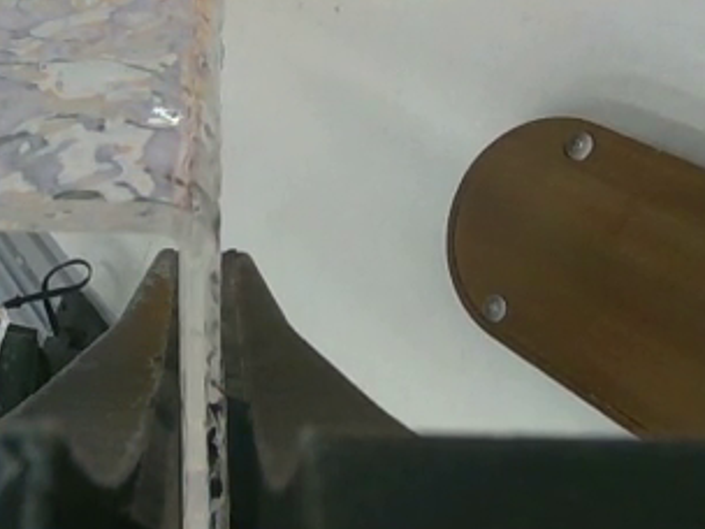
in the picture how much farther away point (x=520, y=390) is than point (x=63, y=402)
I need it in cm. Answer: The depth of point (x=520, y=390) minus the depth of point (x=63, y=402) comes out to 34.4cm.
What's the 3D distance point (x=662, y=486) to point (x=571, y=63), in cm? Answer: The vector from point (x=662, y=486) to point (x=571, y=63) has a length of 41.1cm.
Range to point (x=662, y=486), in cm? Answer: Point (x=662, y=486) is at a depth of 3.6cm.
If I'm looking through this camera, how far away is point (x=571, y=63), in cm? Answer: Point (x=571, y=63) is at a depth of 42.5cm.
